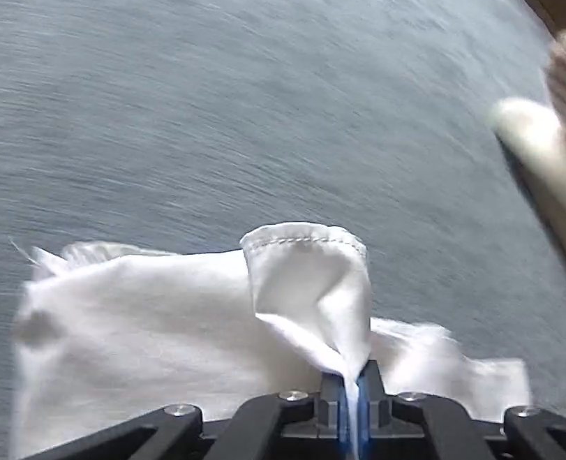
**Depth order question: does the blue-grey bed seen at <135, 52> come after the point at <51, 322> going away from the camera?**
Yes

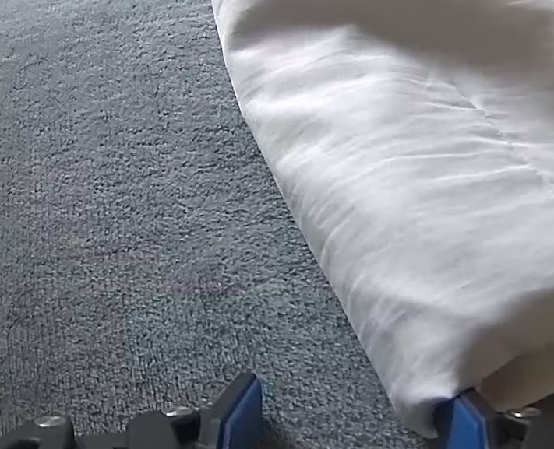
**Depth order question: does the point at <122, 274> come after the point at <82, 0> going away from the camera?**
No

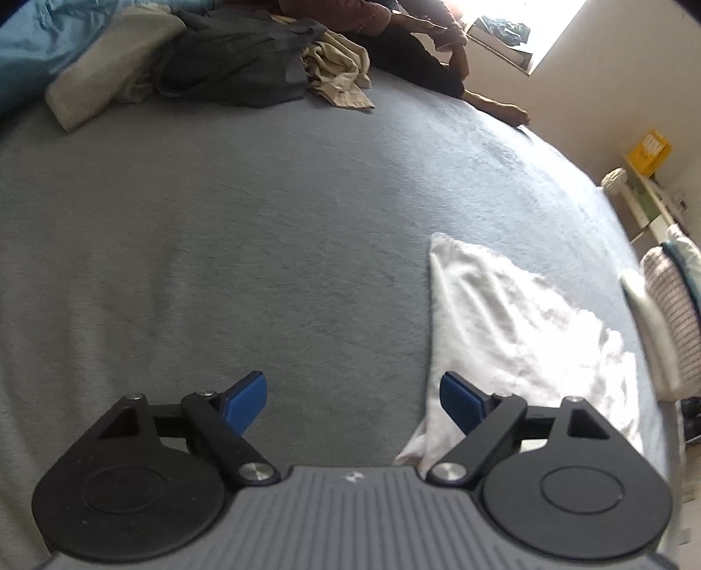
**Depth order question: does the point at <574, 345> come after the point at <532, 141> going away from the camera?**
No

